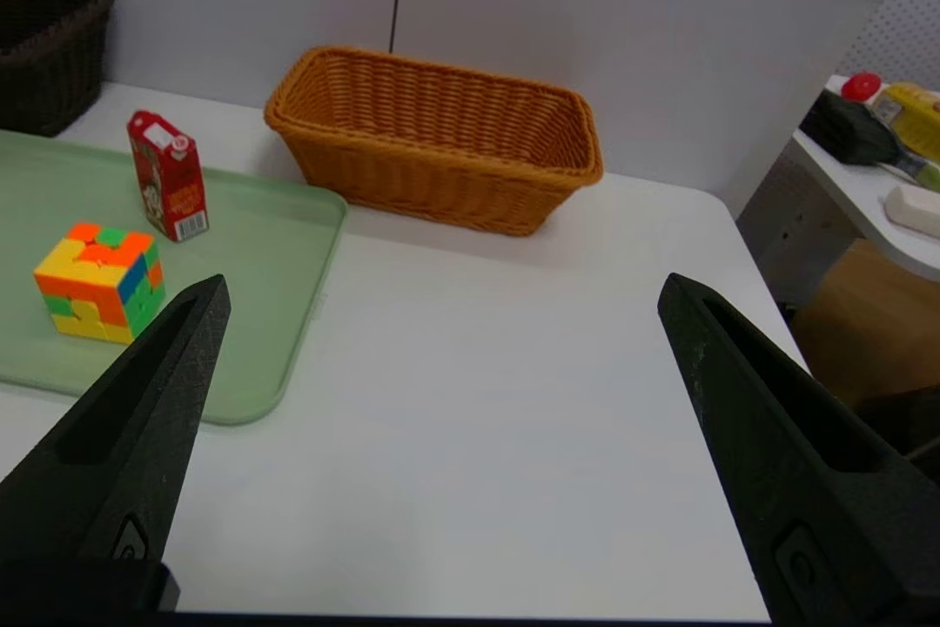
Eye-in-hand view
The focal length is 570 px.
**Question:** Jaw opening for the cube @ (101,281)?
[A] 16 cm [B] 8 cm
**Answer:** B

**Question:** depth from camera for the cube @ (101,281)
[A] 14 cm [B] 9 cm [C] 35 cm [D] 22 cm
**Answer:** C

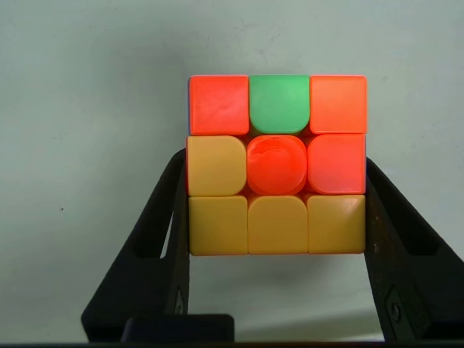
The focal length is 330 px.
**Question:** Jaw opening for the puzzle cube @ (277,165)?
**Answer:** 2 cm

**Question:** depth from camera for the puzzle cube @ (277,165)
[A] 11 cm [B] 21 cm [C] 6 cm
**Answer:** A

